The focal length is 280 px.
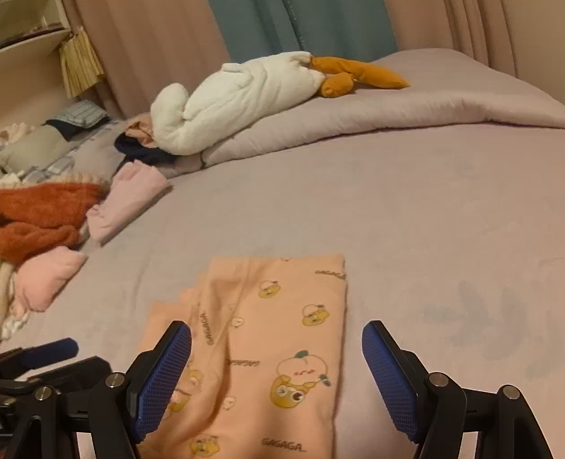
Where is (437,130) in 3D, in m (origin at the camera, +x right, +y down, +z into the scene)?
(0.327, -0.216, 0.498)

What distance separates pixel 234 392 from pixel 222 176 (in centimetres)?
52.0

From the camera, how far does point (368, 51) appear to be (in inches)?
40.62

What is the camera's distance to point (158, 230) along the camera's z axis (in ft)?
1.74

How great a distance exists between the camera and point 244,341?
24.6cm

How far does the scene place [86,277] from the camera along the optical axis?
48.7cm

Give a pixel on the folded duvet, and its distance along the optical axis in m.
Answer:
[414,115], 0.508 m

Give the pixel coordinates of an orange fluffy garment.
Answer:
(39,218)

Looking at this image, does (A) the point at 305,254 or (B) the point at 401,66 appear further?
(B) the point at 401,66

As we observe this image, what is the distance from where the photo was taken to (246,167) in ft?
2.06

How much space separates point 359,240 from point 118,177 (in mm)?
680

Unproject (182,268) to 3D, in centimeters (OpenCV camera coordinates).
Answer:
(-14.9, 5.6, 39.1)

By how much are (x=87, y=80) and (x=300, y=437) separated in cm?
177.0

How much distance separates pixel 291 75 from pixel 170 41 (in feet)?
3.12

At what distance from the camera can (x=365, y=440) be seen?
0.15 m

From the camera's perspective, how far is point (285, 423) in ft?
0.56

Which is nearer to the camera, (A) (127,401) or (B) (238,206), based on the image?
(A) (127,401)

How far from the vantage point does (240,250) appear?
38.0cm

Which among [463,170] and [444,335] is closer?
[444,335]
